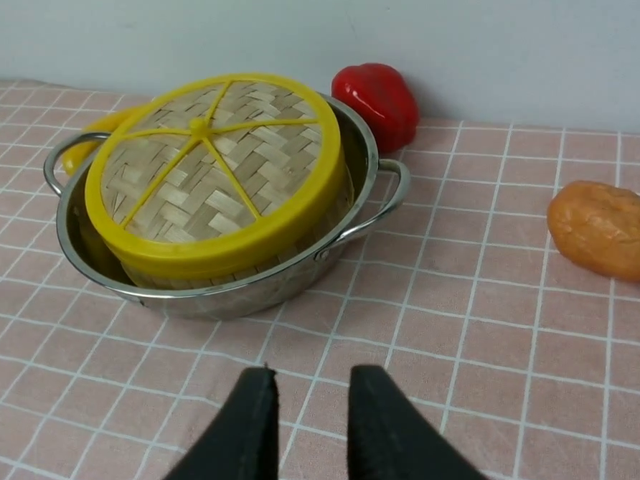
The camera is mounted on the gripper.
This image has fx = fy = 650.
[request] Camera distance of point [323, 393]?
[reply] 0.466m
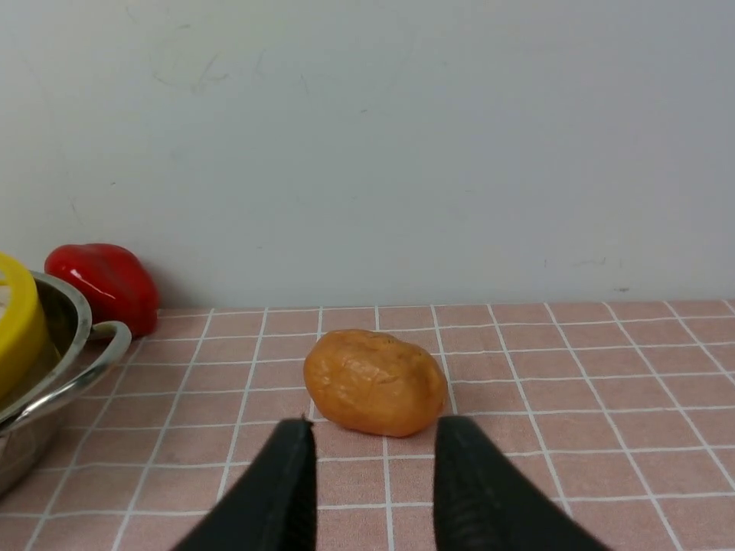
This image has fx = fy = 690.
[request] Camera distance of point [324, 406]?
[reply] 0.425m
